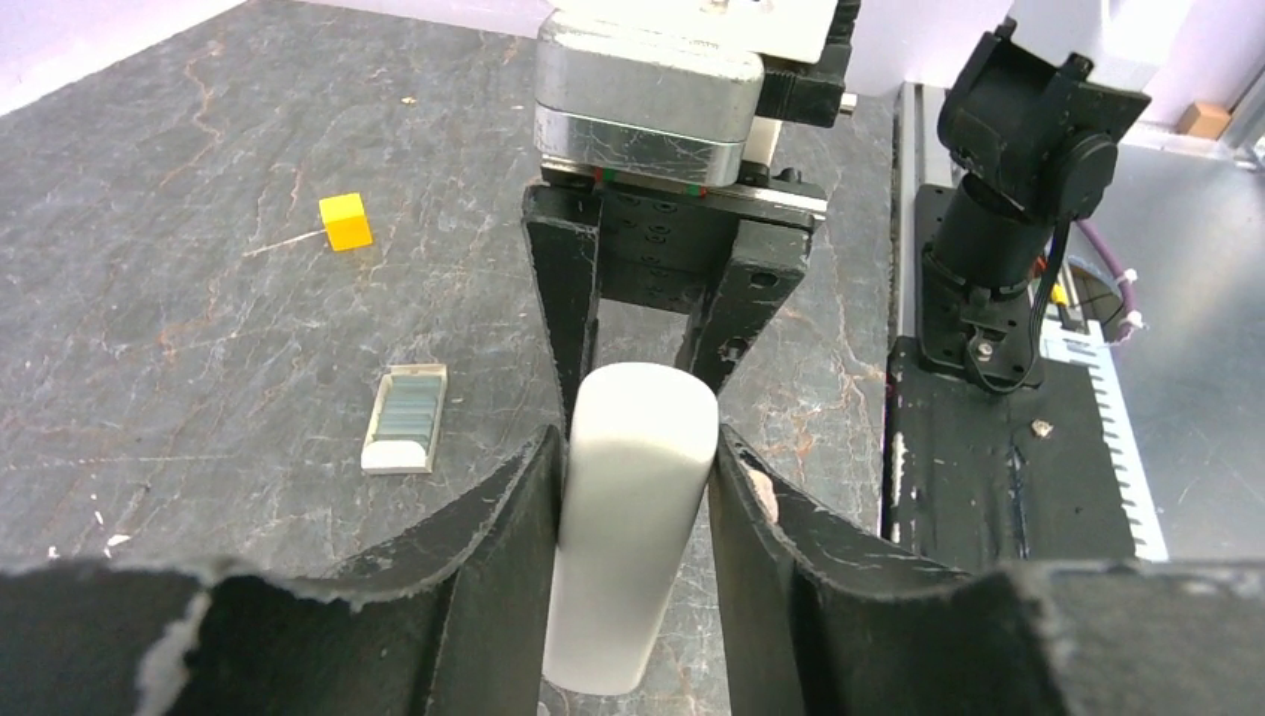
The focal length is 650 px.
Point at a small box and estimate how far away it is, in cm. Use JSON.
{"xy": [1206, 120], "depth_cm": 58.5}
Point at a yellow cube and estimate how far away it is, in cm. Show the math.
Location: (345, 220)
Opposite edges: (338, 196), (351, 248)
Apparent span = √((351 - 338)² + (248 - 196)²) = 54 px
True span ≈ 3.4 cm
Distance = focal length · true span / apparent span = 650 · 3.4 / 54 = 40.9 cm
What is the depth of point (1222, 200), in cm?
52.3
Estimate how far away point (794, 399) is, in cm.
36.0
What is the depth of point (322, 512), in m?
0.297
